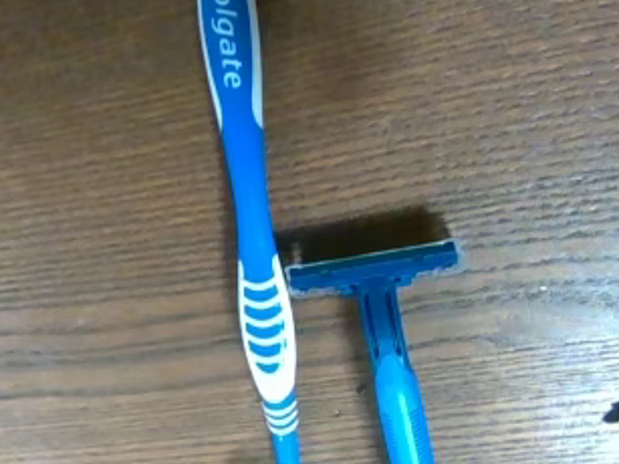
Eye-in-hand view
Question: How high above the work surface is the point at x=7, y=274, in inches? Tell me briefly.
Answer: Measured up from the work surface, the point at x=7, y=274 is at 0.0 inches.

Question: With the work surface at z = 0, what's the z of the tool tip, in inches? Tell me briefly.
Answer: The tool tip's height over the work surface is 3.0 inches.

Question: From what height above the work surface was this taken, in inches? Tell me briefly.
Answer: The camera is 6.2 inches above the work surface.

